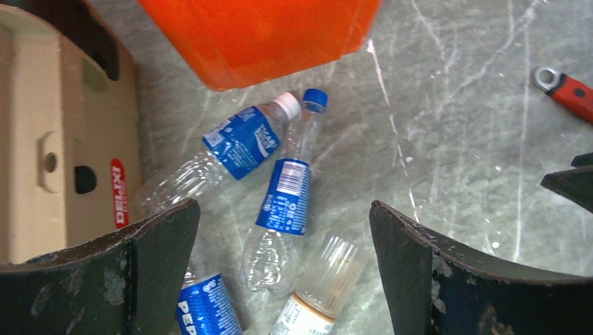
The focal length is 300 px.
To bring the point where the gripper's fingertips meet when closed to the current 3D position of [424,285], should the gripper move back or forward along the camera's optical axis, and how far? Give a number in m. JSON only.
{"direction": "back", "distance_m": 0.065}

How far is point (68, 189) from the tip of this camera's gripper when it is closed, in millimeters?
157

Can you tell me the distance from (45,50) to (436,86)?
414 millimetres

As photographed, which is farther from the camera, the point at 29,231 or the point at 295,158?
the point at 295,158

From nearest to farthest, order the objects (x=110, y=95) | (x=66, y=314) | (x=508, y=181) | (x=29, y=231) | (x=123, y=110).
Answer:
(x=66, y=314) < (x=29, y=231) < (x=110, y=95) < (x=123, y=110) < (x=508, y=181)

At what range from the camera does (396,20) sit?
42.4 cm

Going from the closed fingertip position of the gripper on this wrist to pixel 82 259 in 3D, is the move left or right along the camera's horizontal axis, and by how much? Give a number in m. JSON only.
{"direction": "left", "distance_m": 0.047}

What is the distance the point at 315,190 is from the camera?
374mm

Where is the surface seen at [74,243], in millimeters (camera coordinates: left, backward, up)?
(148, -199, -49)

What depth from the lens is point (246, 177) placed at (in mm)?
379

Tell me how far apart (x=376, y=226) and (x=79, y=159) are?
0.241 meters

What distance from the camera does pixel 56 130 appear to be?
20.5 centimetres

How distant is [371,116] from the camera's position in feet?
1.292

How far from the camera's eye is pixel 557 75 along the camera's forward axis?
0.390 metres

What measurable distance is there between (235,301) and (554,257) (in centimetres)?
37.8

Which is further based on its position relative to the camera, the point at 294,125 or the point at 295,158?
the point at 294,125

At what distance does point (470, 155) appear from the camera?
1.248 ft

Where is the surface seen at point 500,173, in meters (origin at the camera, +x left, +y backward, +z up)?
(-0.256, -0.375, -0.005)

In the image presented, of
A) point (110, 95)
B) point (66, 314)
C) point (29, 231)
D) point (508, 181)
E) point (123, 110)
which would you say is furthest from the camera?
point (508, 181)

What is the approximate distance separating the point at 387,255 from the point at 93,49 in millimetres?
295

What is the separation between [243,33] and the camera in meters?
0.300

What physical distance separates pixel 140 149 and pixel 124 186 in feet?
0.270

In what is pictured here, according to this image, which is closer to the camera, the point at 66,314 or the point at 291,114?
the point at 66,314

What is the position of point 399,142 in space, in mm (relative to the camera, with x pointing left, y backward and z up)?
(-133, -386, 35)

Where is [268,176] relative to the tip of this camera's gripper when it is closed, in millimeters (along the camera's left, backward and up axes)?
(28, -230, 8)

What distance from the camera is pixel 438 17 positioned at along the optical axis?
1.390ft

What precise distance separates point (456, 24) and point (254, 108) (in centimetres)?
31.7
